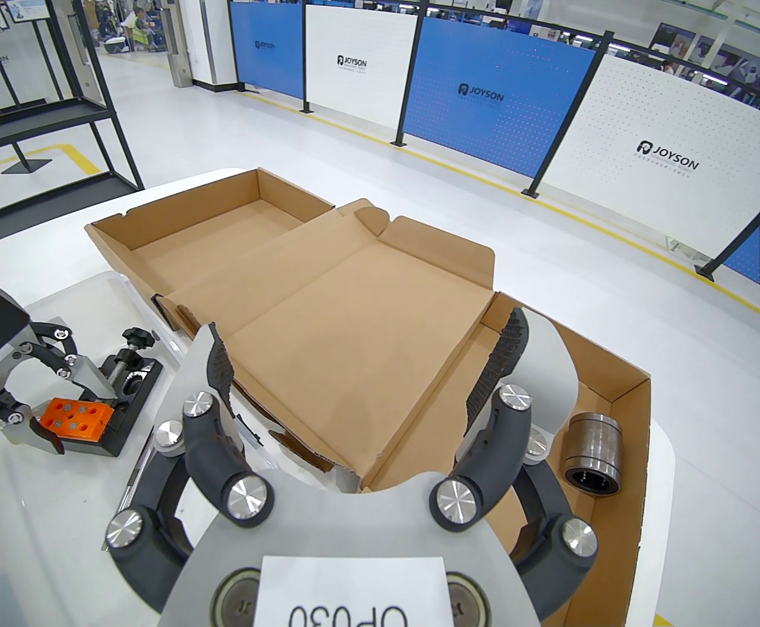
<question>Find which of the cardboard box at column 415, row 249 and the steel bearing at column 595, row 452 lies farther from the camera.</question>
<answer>the cardboard box</answer>
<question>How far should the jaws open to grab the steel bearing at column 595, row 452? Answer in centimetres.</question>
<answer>6 centimetres</answer>
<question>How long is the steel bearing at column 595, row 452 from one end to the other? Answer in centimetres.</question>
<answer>8 centimetres</answer>
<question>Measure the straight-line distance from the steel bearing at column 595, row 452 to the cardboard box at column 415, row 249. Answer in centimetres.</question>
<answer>33 centimetres</answer>
